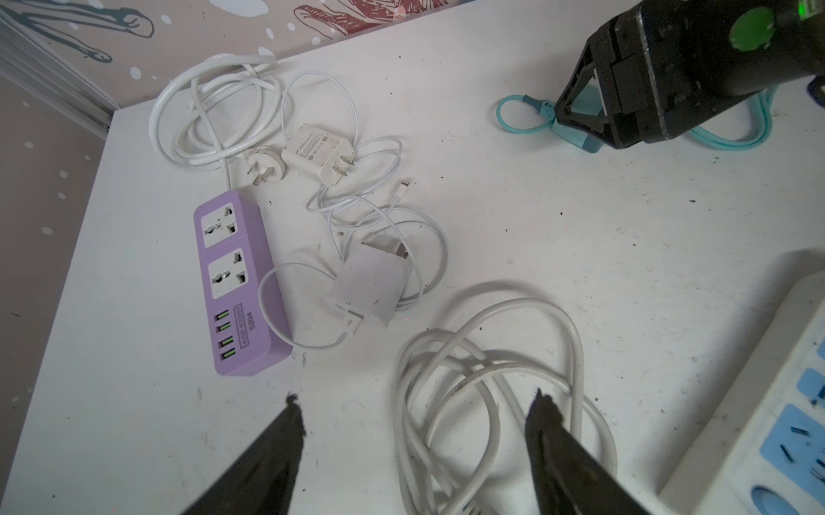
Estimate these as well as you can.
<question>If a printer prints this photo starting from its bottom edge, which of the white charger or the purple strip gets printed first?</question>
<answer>the purple strip</answer>
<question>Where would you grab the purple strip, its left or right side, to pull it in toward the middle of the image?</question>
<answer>right</answer>
